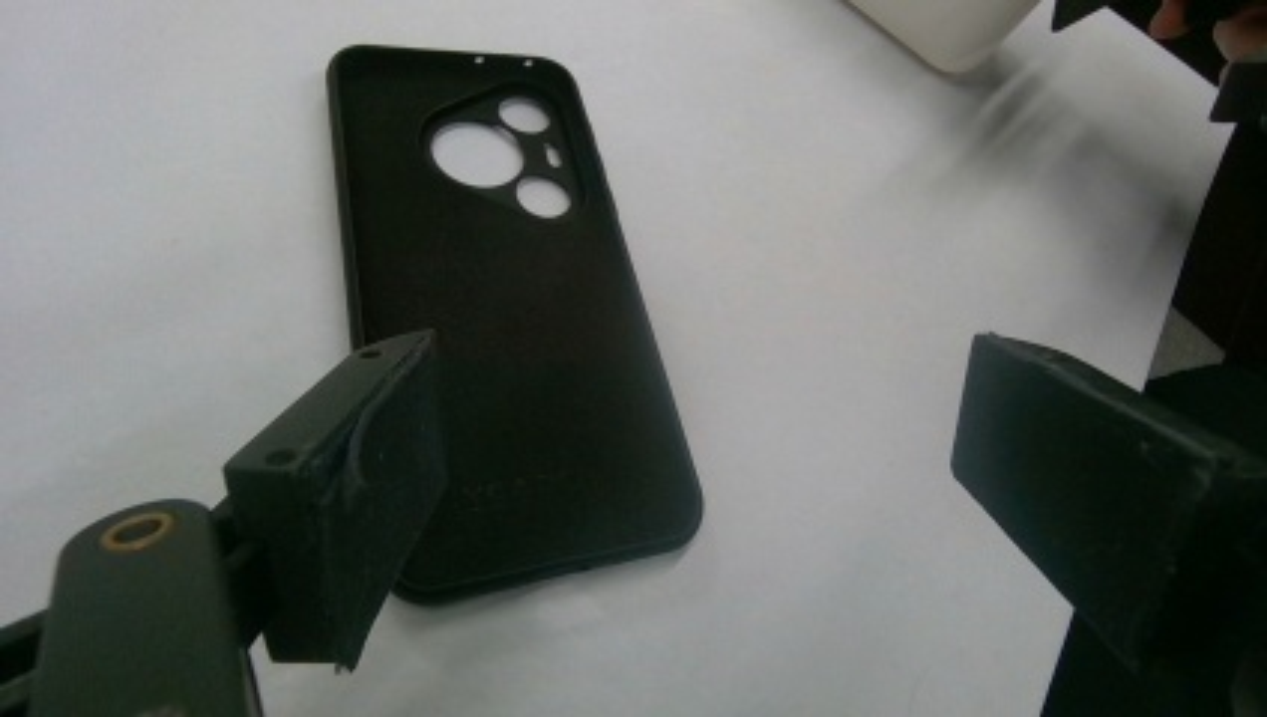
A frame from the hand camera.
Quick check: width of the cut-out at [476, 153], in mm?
28 mm

